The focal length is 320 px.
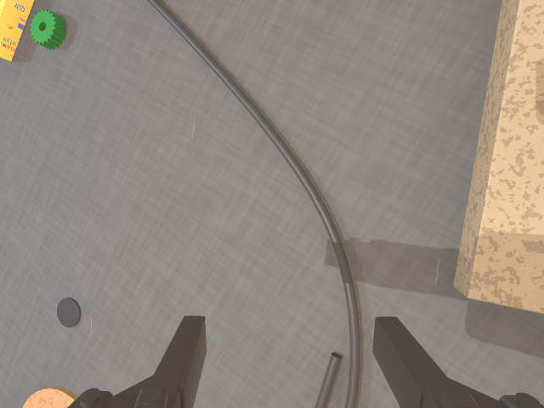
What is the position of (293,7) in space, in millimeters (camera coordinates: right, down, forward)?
(14, -133, 220)

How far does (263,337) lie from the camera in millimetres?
225

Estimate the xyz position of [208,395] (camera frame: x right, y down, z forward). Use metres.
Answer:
(-0.047, 0.142, 0.236)

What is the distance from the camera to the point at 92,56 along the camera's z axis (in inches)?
10.36

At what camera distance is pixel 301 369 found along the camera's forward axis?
0.718 ft

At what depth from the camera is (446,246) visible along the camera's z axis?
0.197 metres

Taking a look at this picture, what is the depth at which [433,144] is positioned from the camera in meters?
0.199

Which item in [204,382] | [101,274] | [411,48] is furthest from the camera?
[101,274]

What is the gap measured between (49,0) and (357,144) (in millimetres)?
297

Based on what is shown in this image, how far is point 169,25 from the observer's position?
9.62 inches

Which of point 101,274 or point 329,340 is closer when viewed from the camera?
point 329,340

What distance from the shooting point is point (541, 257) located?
162 mm

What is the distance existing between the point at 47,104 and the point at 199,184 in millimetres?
169

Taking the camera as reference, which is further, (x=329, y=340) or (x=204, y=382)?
(x=204, y=382)

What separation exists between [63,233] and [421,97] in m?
0.295

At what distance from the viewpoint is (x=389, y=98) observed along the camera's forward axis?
205 mm

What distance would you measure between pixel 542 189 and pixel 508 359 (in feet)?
0.321

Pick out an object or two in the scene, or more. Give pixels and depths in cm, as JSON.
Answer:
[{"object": "coin", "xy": [69, 312], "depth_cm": 26.7}, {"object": "gear", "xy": [48, 29], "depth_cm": 26.2}]
